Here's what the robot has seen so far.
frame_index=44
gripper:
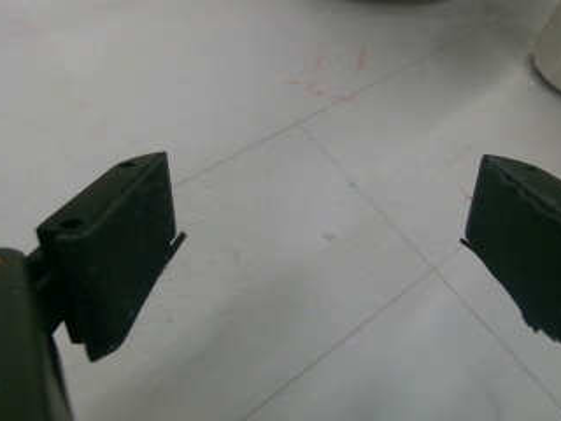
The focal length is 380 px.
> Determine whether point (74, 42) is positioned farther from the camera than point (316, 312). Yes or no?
yes
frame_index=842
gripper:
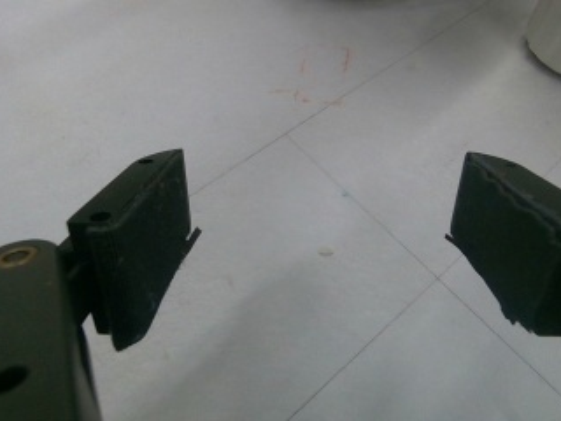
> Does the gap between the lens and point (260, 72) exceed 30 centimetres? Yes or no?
no
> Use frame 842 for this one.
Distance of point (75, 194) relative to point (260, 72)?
10.6 centimetres
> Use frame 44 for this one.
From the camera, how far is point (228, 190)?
16.5 centimetres
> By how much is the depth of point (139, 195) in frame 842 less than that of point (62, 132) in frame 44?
9.6 centimetres
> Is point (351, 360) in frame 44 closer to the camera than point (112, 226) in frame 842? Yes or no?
no
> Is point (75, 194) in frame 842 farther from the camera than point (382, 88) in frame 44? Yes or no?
no
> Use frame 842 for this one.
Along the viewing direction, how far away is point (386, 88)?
19.0 centimetres
